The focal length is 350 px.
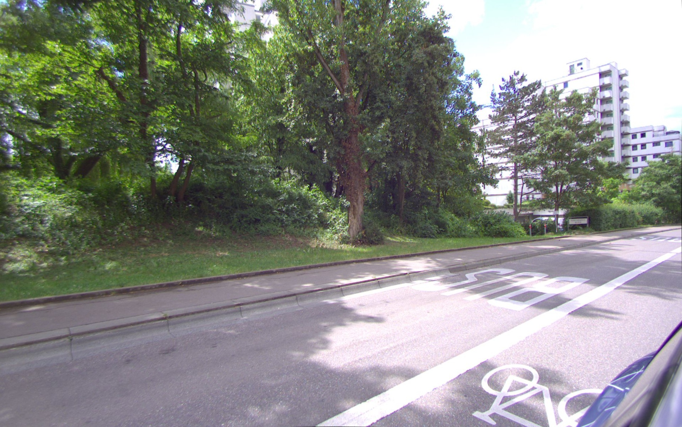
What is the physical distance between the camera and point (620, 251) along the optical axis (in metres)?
13.2

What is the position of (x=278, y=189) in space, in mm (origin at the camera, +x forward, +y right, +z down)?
(16686, -2750, -923)

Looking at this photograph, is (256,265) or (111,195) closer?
(256,265)

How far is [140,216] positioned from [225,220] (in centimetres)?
280

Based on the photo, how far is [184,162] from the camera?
13955 mm

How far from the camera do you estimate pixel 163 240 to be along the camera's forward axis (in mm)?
10953

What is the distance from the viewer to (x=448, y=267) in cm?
876

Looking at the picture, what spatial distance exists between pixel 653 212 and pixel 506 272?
3710cm

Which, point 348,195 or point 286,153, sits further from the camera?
point 286,153

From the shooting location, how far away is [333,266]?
8.43 m

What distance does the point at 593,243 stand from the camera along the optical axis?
16.6 metres

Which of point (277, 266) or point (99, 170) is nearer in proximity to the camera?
point (277, 266)

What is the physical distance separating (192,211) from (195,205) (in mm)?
491

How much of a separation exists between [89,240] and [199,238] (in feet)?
9.69

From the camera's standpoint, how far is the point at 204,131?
12.0 meters

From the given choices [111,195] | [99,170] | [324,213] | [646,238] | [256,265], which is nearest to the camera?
[256,265]

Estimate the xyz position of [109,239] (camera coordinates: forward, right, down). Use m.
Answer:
(10.17, -6.56, 0.83)

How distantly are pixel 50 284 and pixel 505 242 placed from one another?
1506 cm

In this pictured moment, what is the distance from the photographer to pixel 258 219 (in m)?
14.2

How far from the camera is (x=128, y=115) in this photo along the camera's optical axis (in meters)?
9.52

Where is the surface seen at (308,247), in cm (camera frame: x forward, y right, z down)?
(1174, -92, 121)

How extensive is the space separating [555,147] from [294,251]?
21.2 metres

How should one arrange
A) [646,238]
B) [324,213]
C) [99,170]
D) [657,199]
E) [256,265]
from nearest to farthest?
1. [256,265]
2. [324,213]
3. [646,238]
4. [99,170]
5. [657,199]
